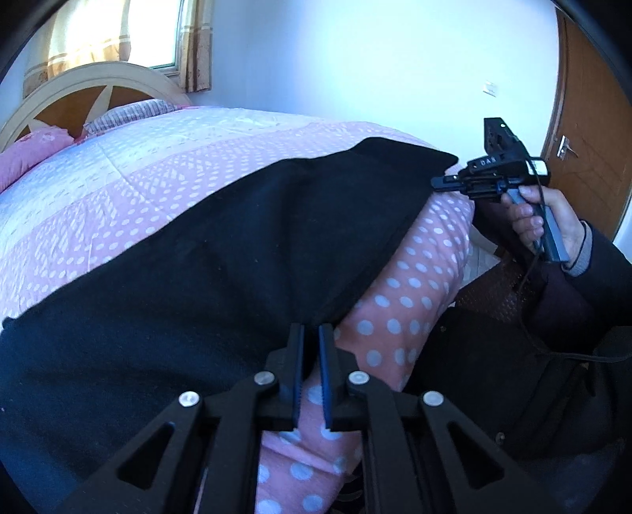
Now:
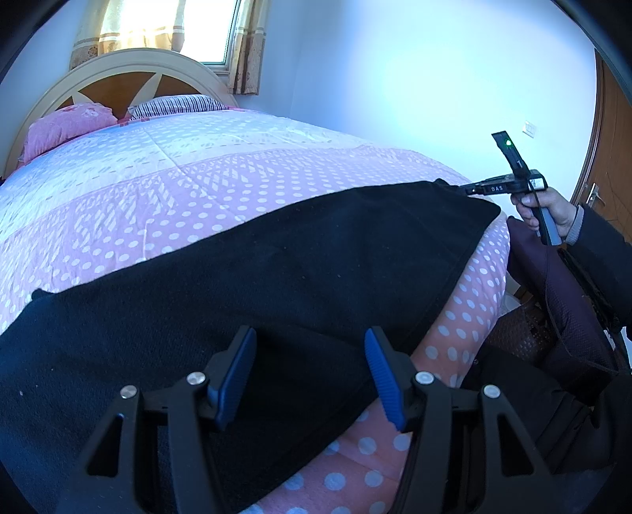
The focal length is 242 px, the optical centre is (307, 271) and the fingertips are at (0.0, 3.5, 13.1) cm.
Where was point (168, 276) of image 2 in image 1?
[97, 285]
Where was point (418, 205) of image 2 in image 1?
[355, 170]
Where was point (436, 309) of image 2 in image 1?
[366, 279]
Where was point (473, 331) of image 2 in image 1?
[422, 297]
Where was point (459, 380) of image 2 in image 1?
[411, 354]
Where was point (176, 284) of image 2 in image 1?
[104, 293]
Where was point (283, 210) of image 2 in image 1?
[205, 201]
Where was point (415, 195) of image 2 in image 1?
[352, 160]
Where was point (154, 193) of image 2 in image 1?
[100, 208]
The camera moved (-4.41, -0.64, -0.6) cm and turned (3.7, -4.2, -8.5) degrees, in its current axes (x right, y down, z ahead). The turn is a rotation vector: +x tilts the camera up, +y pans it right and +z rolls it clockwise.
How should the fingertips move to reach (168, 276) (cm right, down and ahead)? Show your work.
Match in image 1: (97, 285)
Lens distortion: too large to triangulate
Estimated depth ~ 13.6 cm
Right of the camera ~ -8.9 cm
Down from the camera ~ 0.4 cm
Offset = (right, down, depth) - fingertips = (-8.9, 0.4, 13.6) - (0.0, 3.5, 13.1) = (-8.9, -3.1, 0.5) cm
Would closing now pinch that exact spot? no
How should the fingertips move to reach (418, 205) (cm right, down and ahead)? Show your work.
Match in image 1: (355, 170)
Lens distortion: too large to triangulate
Estimated depth ~ 25.5 cm
Right of the camera ~ 12.9 cm
Down from the camera ~ -7.7 cm
Offset = (right, down, depth) - fingertips = (12.9, -7.7, 25.5) - (0.0, 3.5, 13.1) = (12.9, -11.2, 12.4) cm
Would closing now pinch that exact spot? no
